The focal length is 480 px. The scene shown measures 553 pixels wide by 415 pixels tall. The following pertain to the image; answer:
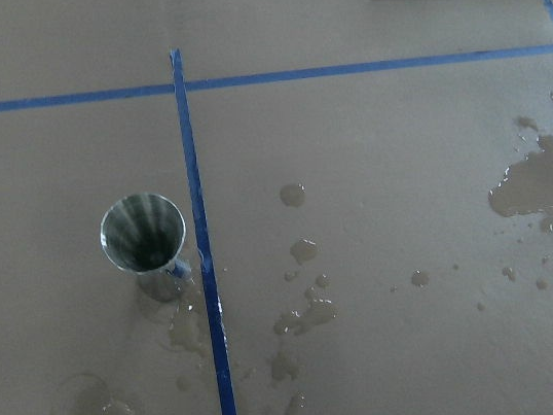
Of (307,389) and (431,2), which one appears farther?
(431,2)

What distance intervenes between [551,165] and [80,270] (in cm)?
42.6

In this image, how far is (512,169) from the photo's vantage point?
44.7 centimetres

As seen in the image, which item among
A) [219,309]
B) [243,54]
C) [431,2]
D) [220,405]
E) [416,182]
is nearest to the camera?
[220,405]

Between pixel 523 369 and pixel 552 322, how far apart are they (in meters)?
0.048

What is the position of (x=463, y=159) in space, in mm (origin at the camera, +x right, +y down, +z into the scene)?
(170, -44, 445)

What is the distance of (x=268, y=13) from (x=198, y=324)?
0.308 m

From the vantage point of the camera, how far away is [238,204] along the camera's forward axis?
1.330ft

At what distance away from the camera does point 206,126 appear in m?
0.428

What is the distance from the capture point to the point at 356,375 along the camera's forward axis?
367mm

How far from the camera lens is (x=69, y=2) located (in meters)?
0.458

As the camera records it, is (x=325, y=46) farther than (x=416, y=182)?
Yes

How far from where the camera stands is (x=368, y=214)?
1.362ft

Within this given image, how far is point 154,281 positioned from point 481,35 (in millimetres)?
403

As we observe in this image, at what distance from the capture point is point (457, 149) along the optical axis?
448 millimetres

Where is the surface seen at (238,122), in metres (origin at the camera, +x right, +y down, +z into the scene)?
(-0.034, -0.077, 0.433)

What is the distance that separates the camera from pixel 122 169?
1.327ft

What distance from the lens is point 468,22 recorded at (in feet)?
1.648

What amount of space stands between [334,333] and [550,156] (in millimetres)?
268

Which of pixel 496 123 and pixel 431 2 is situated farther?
pixel 431 2

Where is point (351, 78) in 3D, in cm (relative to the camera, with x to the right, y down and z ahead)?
(7.1, -12.2, 46.2)

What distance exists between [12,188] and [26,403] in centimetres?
17.0

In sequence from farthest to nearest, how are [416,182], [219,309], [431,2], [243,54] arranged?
[431,2] > [243,54] > [416,182] > [219,309]
